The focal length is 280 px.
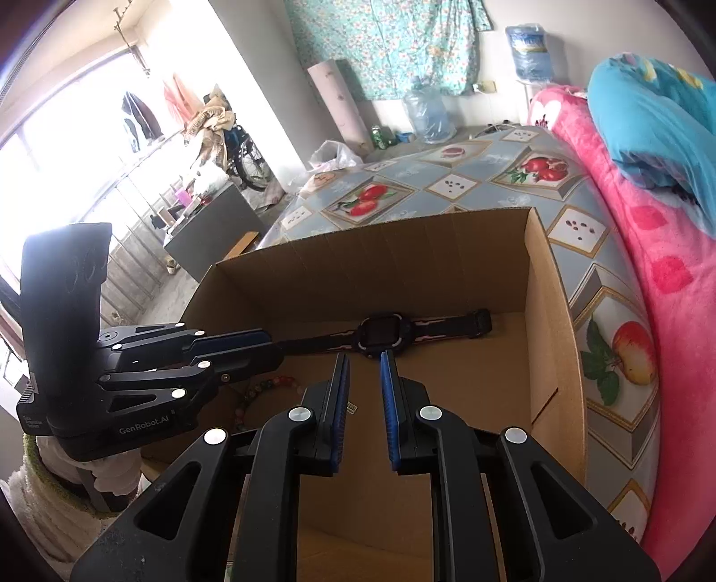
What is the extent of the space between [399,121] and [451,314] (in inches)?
77.25

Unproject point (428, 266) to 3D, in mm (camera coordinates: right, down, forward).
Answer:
(43, -19, 187)

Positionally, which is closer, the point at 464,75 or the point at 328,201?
the point at 328,201

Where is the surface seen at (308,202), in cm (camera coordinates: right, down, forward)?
(-10.6, -16.8, 48.1)

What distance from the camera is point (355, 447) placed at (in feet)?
0.596

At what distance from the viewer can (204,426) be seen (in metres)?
0.188

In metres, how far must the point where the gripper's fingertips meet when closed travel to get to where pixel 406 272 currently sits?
0.088

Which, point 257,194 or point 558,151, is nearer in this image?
point 558,151

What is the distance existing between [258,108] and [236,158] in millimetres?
485

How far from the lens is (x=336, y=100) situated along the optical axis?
1502mm

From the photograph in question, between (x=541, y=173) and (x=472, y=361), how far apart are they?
0.285 metres

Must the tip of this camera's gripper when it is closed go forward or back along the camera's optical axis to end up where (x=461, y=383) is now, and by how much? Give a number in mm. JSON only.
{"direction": "forward", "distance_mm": 55}

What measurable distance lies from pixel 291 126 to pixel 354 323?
1.693m

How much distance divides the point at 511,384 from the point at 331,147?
71.30 inches

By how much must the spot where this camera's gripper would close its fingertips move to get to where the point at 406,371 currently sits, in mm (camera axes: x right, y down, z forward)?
(30, 24, 79)

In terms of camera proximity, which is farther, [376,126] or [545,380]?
[376,126]

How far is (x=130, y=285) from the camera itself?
1.558m

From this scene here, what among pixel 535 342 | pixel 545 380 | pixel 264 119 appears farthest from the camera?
pixel 264 119

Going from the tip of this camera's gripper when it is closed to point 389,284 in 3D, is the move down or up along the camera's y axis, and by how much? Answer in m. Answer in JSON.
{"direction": "up", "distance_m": 0.044}

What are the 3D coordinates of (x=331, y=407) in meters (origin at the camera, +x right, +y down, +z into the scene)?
(-0.011, 0.038, 0.086)

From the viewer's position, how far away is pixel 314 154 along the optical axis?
1586 mm

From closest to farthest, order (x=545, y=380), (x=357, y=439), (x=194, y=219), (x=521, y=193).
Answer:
(x=545, y=380) < (x=357, y=439) < (x=521, y=193) < (x=194, y=219)

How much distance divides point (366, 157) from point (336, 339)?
1816mm

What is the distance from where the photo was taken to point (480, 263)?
17.4 cm

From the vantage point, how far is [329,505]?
0.155 metres

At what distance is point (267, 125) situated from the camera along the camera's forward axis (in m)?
1.410

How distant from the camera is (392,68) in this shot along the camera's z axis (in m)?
1.385
